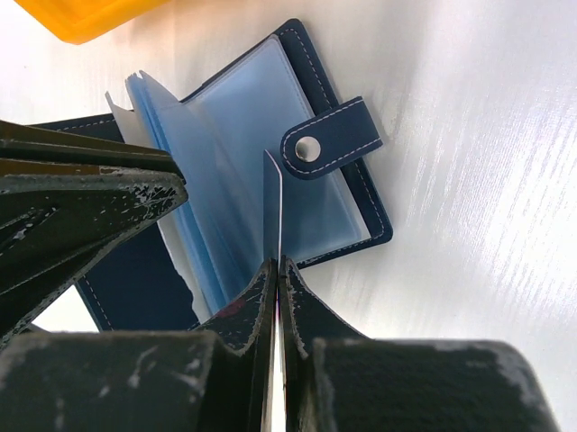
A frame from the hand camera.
nearer to lens (the surface at (178, 348) / the open card holder at (315, 207)) = The surface at (178, 348).
the surface at (435, 48) depth = 13.4 cm.
the surface at (264, 20) z-depth = 15.7 cm.
range to the surface at (88, 104) = 21.0 cm.
the surface at (438, 226) camera range = 15.0 cm.
